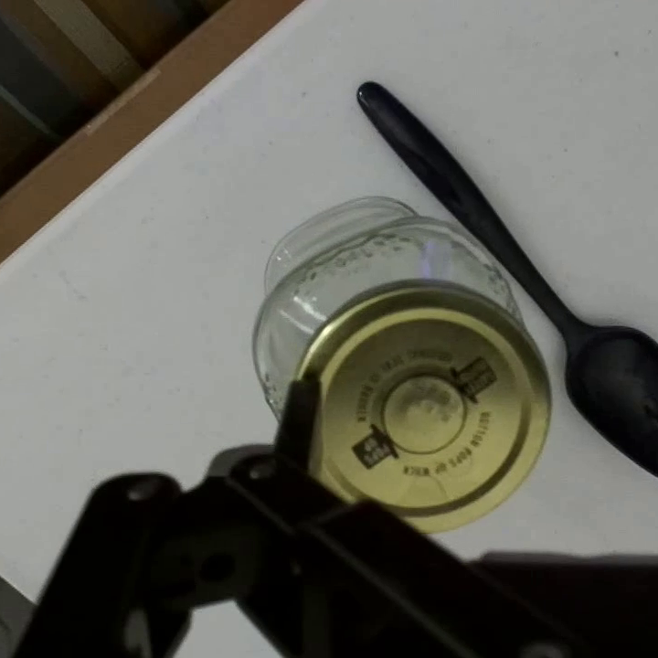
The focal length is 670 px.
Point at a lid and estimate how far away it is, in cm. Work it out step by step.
Location: (423, 362)
Edges: (306, 351), (540, 450)
Span in the image = √((540 − 306)² + (450 − 351)²) = 254 px
Physical span ≈ 6.6 cm
Distance from the camera = focal length × physical span / span in the image = 670 × 6.6 / 254 = 17.4 cm
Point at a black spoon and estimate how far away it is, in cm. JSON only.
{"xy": [630, 389], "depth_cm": 33.7}
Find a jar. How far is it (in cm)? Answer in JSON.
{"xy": [390, 321], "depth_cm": 16.2}
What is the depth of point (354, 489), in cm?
17.2
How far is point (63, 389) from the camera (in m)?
0.334
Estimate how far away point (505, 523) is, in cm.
38.3
